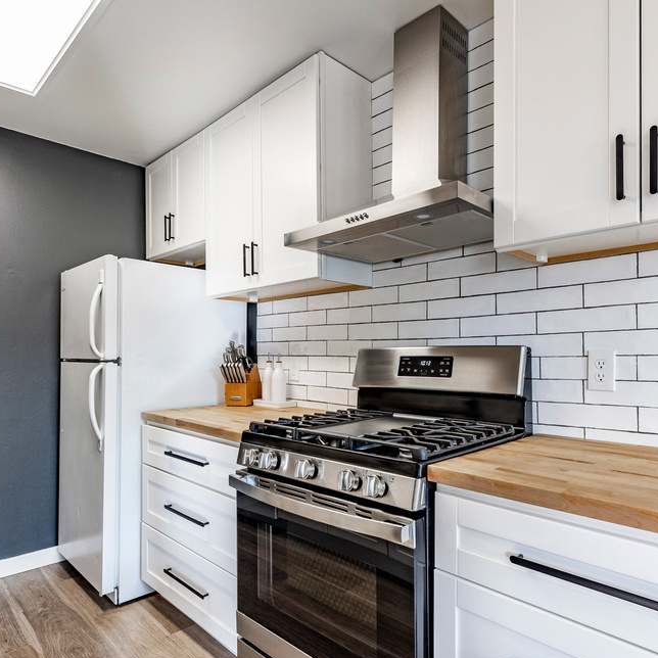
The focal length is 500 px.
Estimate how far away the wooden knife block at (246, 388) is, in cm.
272.1
